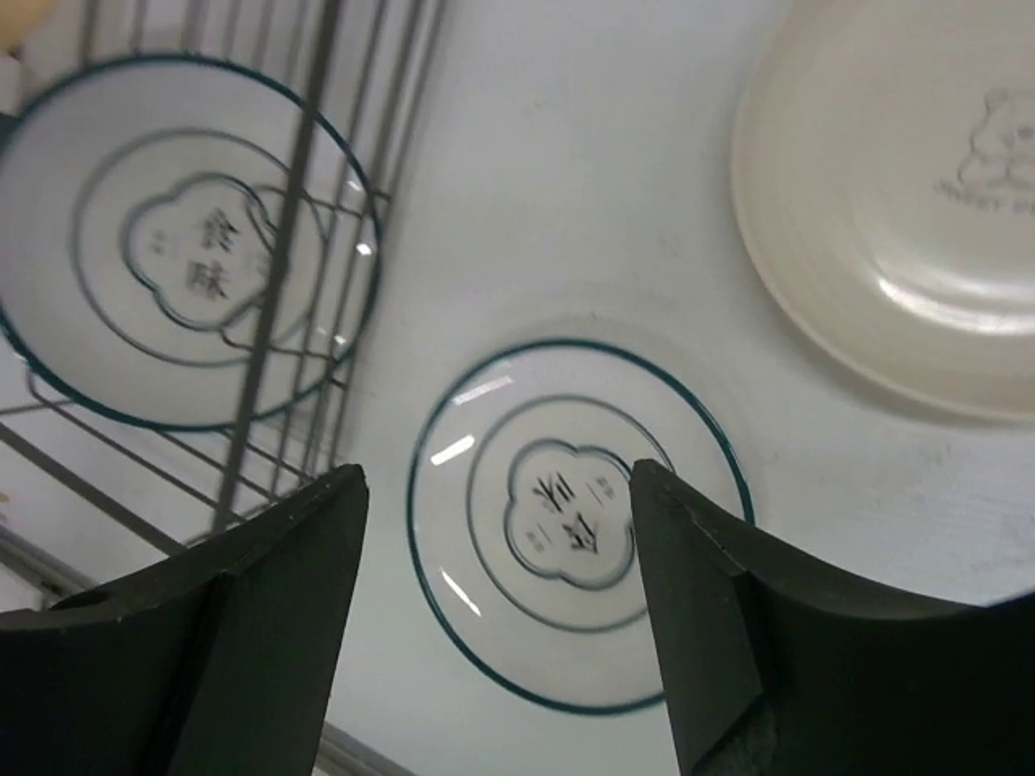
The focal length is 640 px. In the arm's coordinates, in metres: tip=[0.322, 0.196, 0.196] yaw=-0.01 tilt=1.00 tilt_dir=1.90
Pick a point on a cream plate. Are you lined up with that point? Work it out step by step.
Cream plate: pixel (906, 212)
Spot straight below the gripper: (673, 446)
Error right in the image ≈ 0.095 m
Error up in the image ≈ 0.089 m
Image right, in the arm's axes = (cos(yaw), sin(yaw)) = (cos(-0.01), sin(-0.01)) = (1.000, -0.010)
Image up, in the arm's axes = (-sin(yaw), cos(yaw)) = (0.010, 1.000)
Move = error right · image right + error up · image up = 0.095 · (1.000, -0.010) + 0.089 · (0.010, 1.000) = (0.096, 0.088) m
Target = tip + move = (0.322, 0.196) + (0.096, 0.088) = (0.418, 0.284) m
Distance to move = √(0.096² + 0.088²) = 0.130 m
Lined up (within 0.02 m)? 0.130 ≥ 0.02, so no
